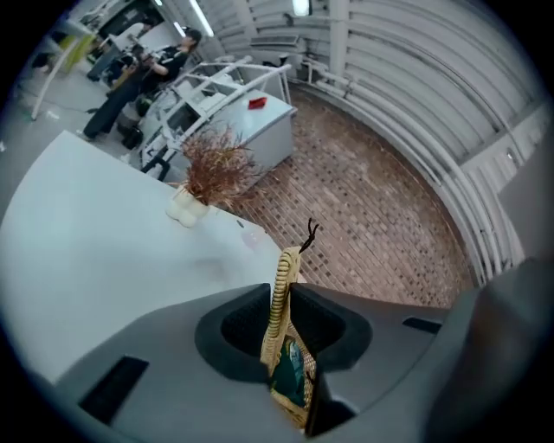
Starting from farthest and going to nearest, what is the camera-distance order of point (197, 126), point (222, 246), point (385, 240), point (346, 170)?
point (346, 170) > point (385, 240) > point (197, 126) > point (222, 246)

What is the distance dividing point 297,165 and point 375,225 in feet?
3.28

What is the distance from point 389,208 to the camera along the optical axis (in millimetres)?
1091

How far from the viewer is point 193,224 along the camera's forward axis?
301 millimetres

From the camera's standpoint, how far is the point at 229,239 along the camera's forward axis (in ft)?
1.53

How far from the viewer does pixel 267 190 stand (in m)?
1.35

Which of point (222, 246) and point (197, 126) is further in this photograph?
point (197, 126)

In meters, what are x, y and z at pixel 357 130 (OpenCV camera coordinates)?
(0.962, -1.103, 1.288)

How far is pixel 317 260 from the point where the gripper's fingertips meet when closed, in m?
1.15

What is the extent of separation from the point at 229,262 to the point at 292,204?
1.00 meters

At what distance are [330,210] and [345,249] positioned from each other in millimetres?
395

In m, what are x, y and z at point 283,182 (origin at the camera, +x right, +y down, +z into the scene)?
(0.047, -0.381, 1.333)

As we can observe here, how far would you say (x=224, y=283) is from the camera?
0.28m

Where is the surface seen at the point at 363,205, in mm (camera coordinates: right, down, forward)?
(822, -137, 1149)

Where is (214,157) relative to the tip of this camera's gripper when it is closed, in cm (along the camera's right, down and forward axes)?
(-12.9, -17.1, 10.7)

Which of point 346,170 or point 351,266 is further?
point 346,170

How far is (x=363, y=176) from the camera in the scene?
3.905 feet

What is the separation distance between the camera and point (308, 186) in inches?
50.38

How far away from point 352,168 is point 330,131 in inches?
22.19

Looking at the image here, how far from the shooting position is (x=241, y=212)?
1365mm

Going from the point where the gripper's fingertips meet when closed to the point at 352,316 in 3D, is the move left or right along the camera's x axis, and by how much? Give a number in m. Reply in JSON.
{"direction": "right", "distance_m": 0.032}

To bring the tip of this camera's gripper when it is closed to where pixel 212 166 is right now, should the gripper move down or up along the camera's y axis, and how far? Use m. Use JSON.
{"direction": "up", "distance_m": 0.154}

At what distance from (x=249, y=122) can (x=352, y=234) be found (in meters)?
1.28

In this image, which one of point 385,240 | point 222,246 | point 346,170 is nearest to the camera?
point 222,246

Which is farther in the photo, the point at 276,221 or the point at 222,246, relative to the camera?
the point at 276,221

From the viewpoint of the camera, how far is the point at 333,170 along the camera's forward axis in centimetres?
125.7

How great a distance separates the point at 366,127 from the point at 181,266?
2.09 m
